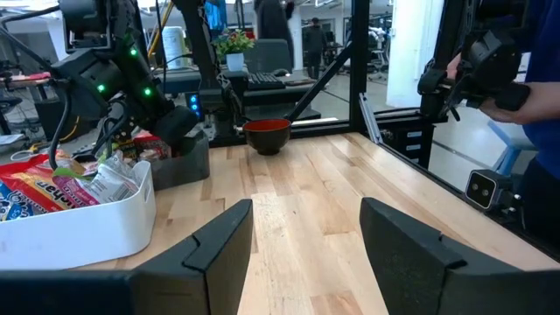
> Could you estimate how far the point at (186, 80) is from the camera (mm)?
I'd estimate 1171 mm.
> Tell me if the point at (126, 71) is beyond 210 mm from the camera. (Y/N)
Y
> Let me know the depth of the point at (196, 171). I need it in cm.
Its depth is about 55 cm.
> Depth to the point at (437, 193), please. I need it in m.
It's roughly 0.46 m from the lens.
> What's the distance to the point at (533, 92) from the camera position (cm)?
That's 35 cm.
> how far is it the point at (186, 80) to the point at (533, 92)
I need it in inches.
Approximately 44 in.
